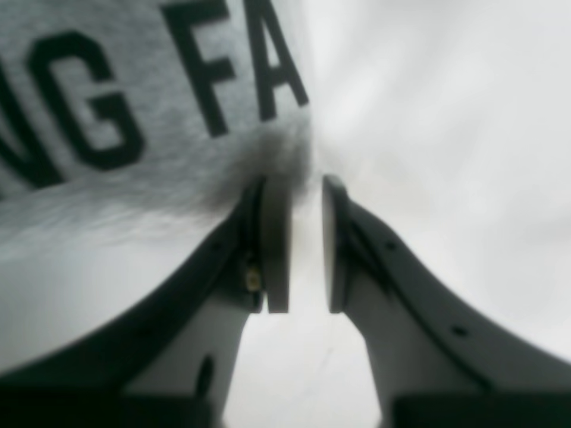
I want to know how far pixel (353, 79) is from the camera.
Approx. 4.9 inches.

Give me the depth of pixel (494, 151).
Approx. 4.9 inches.

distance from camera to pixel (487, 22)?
Approx. 4.6 inches.

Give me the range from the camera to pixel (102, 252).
Approx. 5.4 inches.

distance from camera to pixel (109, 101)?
Approx. 5.1 inches.

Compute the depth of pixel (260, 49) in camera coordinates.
Approx. 4.9 inches.

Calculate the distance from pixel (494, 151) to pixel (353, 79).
Approx. 2.5 inches.

